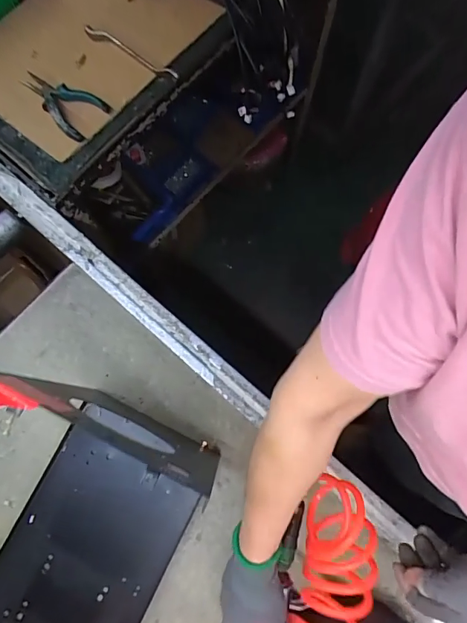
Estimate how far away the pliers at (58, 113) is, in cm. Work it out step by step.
Opposite edges: (22, 81), (84, 140)
Physical size across the view ~ 13.4 cm
Apparent size = sqrt((84 - 22)**2 + (140 - 81)**2) = 86 px
Focal length ~ 430 px
Depth = focal length * physical size / apparent size = 430 * 13.4 / 86 = 67.0 cm
